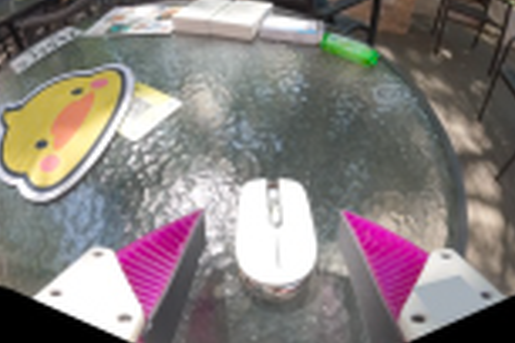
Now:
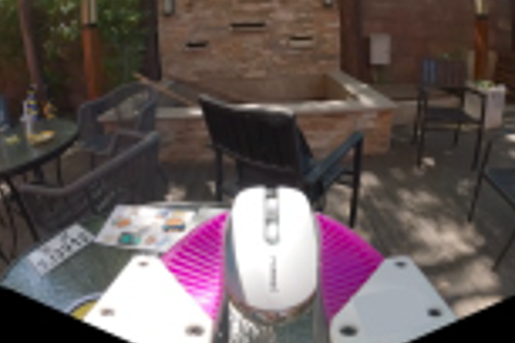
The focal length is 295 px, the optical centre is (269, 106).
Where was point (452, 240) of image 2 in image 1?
[460, 133]
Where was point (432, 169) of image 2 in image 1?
[448, 61]
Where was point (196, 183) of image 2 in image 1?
hidden
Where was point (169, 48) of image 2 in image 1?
out of view
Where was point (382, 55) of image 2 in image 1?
out of view
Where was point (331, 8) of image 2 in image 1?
out of view
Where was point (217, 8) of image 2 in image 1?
out of view
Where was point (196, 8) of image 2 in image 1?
out of view
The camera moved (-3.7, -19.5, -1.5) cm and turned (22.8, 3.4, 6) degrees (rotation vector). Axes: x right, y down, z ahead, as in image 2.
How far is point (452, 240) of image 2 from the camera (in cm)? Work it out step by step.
Match in image 1: (460, 133)
Lens distortion: too large to triangulate
Depth by eye ≈ 131.5 cm
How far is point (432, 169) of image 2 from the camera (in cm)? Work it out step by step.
Match in image 1: (448, 61)
Lens distortion: too large to triangulate
Depth by eye ≈ 213.4 cm
